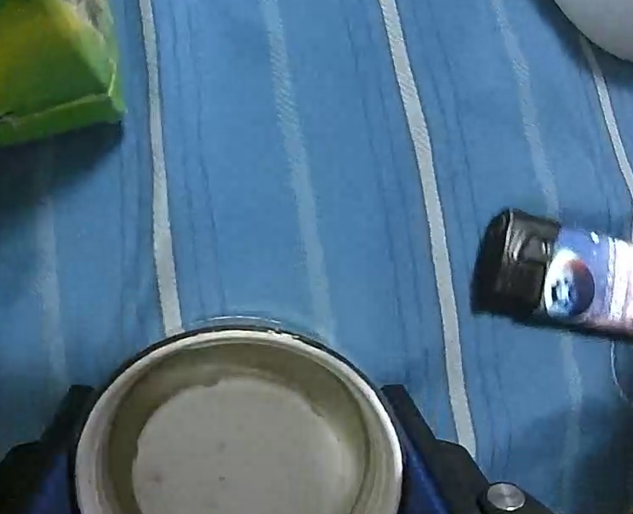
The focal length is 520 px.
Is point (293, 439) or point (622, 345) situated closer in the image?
point (293, 439)

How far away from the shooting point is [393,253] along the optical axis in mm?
124

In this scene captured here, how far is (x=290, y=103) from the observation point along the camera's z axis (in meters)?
0.124

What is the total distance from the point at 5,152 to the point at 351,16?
9.7cm

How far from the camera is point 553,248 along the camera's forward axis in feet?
0.401

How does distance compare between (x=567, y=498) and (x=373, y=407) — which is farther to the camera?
(x=567, y=498)

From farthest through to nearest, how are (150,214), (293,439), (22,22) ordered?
(150,214), (293,439), (22,22)

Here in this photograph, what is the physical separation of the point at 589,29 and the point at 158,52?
0.126 metres

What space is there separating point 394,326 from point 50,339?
8.3 cm

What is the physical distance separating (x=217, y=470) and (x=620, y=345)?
115mm

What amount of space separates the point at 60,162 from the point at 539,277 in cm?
12.1

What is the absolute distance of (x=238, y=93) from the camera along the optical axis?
0.122 meters

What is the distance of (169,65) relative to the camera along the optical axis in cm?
12.0

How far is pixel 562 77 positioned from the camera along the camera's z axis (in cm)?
13.4

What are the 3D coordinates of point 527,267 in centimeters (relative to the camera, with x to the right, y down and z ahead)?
(5.2, 0.3, 12.1)

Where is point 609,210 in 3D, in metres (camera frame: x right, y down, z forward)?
(0.086, -0.013, 0.134)

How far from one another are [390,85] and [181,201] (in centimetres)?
6.0

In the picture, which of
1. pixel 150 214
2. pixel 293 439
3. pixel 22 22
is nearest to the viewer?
pixel 22 22

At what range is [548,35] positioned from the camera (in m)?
0.135

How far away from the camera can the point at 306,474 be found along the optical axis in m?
0.092

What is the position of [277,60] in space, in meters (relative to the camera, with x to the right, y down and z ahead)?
(-0.009, -0.049, 0.124)

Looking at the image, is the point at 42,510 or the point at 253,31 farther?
the point at 253,31

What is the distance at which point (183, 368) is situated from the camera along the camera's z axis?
9.2cm
